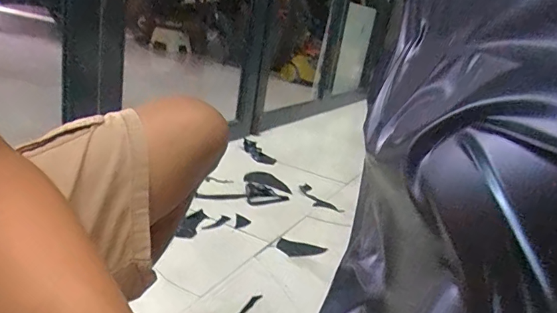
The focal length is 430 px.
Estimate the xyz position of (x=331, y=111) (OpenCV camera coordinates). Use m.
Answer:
(0.354, -0.301, 2.870)

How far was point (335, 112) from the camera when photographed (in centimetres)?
285.6

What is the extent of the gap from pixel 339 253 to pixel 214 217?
1.269 ft

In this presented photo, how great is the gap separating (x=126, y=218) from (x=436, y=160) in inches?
13.58

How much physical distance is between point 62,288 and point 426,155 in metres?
0.190

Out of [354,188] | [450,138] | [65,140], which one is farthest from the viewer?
[354,188]

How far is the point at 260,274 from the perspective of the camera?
3.422 feet

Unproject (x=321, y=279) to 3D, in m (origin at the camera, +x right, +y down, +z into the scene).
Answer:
(0.103, 0.300, 1.049)

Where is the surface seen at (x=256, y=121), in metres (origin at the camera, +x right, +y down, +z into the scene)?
(-0.115, -0.180, 2.209)

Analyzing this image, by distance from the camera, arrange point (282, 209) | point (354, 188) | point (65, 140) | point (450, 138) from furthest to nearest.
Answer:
point (354, 188) > point (282, 209) > point (65, 140) > point (450, 138)

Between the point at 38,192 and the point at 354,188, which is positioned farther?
the point at 354,188

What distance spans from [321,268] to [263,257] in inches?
5.97

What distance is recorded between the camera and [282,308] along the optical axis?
927mm

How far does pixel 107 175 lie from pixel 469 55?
0.370 meters

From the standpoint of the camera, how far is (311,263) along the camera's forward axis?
1130mm

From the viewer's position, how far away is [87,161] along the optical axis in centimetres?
44.0

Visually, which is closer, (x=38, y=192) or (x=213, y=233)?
(x=38, y=192)

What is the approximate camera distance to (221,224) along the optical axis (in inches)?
49.50

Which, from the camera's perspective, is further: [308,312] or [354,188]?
[354,188]

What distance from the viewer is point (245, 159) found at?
188.5cm

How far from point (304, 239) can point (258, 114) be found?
1.069 metres

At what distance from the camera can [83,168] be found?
0.437 m

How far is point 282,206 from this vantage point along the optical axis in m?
1.413
